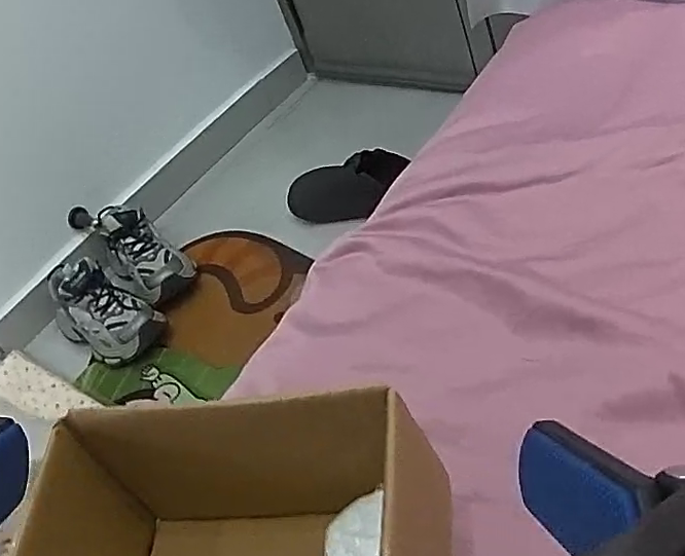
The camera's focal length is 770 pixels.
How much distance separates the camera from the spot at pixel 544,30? 59.2 cm
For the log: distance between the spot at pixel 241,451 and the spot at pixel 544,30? 44.2 cm
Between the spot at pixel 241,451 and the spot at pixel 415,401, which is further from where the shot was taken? The spot at pixel 415,401
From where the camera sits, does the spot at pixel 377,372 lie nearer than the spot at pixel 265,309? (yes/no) Yes
